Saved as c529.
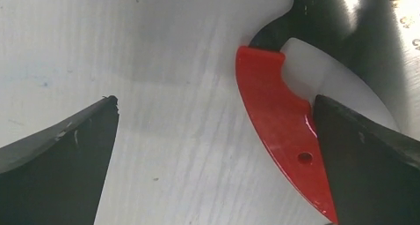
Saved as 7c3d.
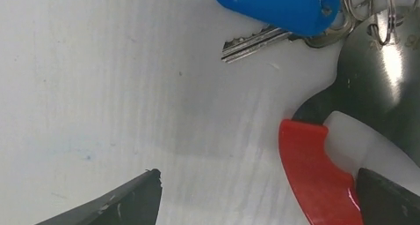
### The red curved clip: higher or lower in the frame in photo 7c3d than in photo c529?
lower

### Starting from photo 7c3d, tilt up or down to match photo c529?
down

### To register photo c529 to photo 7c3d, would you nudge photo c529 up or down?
down

